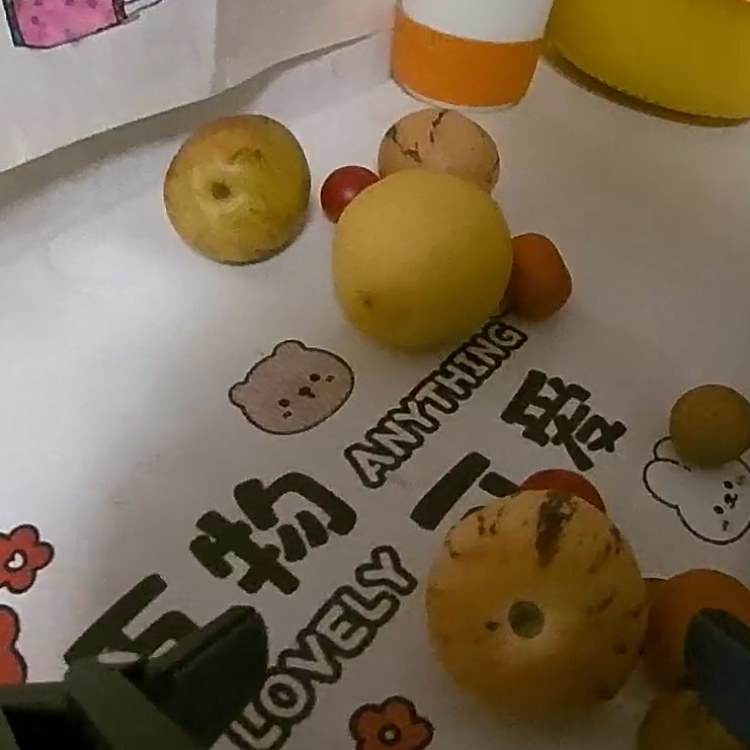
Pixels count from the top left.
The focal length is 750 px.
A person stands in front of the camera, facing it. Which of their hands, right or left, is farther from the small yellow fruit seen at (x=533, y=593)?

right

If a hook dragged the yellow bowl seen at (x=635, y=22) horizontally until it reached the nearer side edge of the picture, would it move left or right?

right

